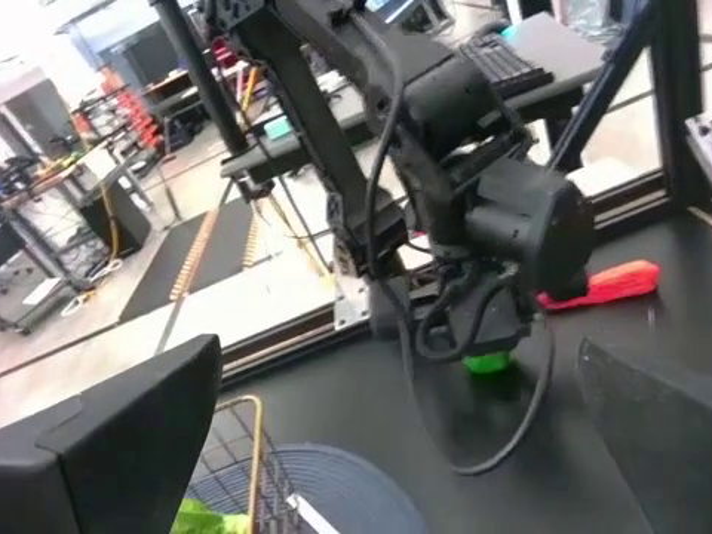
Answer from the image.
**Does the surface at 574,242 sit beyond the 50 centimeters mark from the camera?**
Nope

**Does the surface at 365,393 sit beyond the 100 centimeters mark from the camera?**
Nope

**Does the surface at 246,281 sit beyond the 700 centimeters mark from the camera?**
Nope

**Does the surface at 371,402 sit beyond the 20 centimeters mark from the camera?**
Yep

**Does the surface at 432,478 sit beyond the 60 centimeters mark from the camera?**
Nope

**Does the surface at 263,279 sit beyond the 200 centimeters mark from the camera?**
Yep

